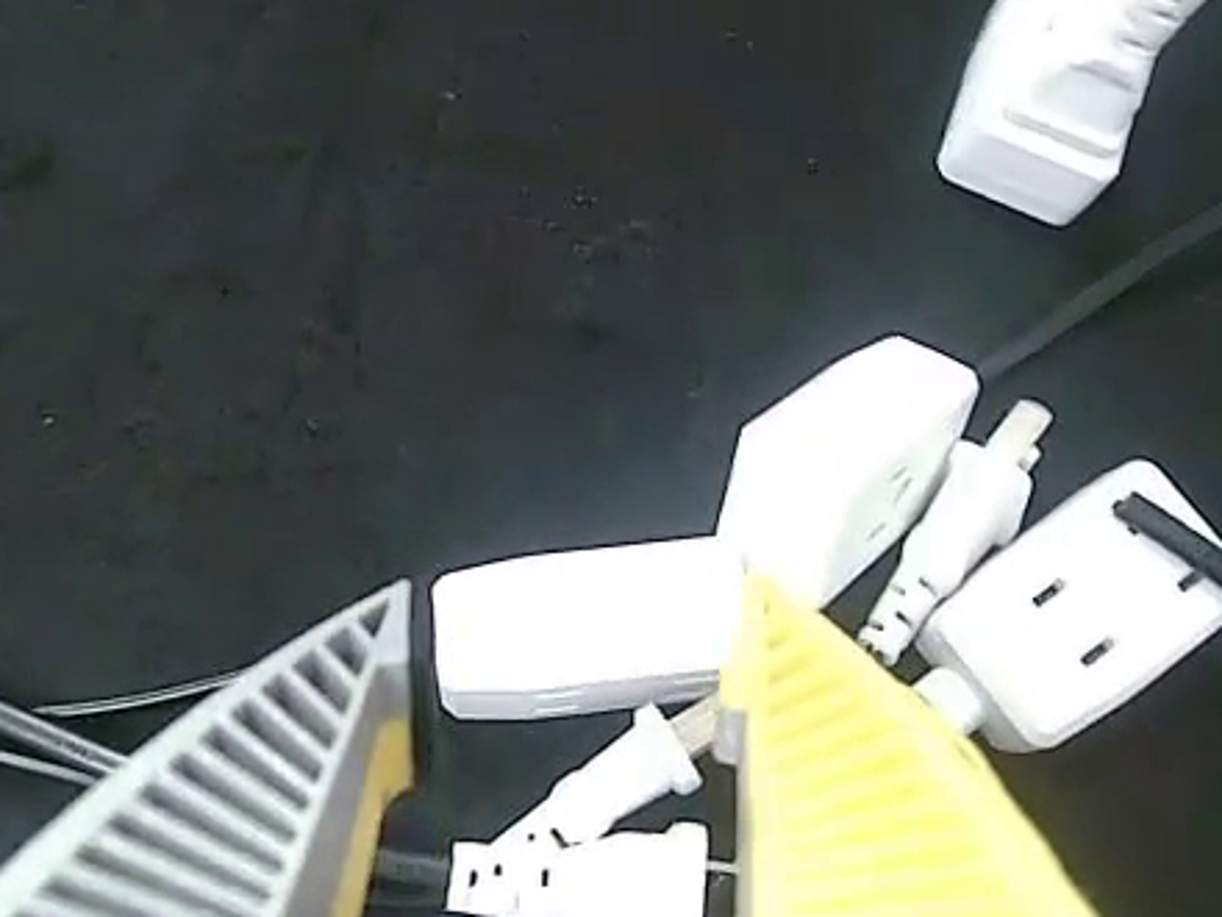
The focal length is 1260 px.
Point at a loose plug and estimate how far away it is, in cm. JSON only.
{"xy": [590, 873], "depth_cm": 19.0}
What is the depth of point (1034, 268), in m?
0.256
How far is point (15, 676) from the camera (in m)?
0.208
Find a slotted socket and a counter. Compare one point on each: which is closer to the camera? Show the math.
Slotted socket: pixel (1073, 609), depth ≈ 21.0 cm
Counter: pixel (48, 193), depth ≈ 23.9 cm
Compare the depths: 21.0 < 23.9
Answer: slotted socket
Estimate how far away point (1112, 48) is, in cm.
23.7
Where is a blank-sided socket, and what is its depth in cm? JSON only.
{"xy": [562, 621], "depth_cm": 19.2}
